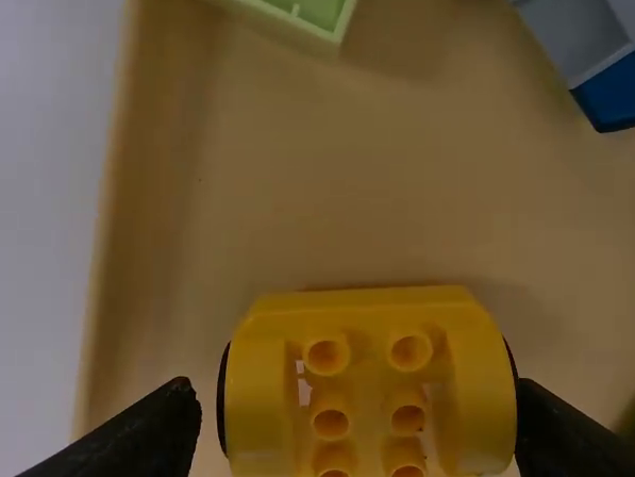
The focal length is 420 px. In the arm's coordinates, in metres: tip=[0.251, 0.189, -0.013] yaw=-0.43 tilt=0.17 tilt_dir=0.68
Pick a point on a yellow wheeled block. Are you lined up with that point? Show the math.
Yellow wheeled block: pixel (367, 390)
Where the gripper would land: (351, 401)
Gap right in the picture ≈ 0.003 m
Gap up in the picture ≈ 0.007 m
Picture right, in the arm's axes = (cos(yaw), sin(yaw)) = (cos(-0.43), sin(-0.43)) = (0.909, -0.417)
Picture up, in the arm's axes = (-sin(yaw), cos(yaw)) = (0.417, 0.909)
Move = gap right × picture right + gap up × picture up = 0.003 × (0.909, -0.417) + 0.007 × (0.417, 0.909) = (0.006, 0.005) m
Goal = tip + move = (0.251, 0.189) + (0.006, 0.005) = (0.257, 0.194) m
Distance to move = √(0.006² + 0.005²) = 0.008 m
Lined up (within 0.02 m)? 0.008 < 0.02, so yes
